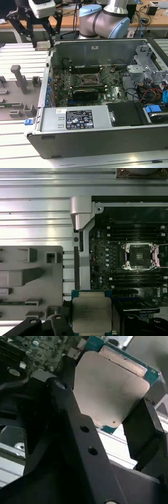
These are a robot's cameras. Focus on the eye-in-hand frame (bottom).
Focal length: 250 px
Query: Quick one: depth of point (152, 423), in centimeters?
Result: 13.4
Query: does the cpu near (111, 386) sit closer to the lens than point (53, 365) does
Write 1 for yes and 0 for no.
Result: 1
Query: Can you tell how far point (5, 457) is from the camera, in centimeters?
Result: 29.2
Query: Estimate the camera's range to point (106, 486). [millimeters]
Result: 71
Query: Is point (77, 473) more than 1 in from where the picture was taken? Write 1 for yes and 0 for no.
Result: 1
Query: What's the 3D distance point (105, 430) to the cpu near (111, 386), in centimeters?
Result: 3.3
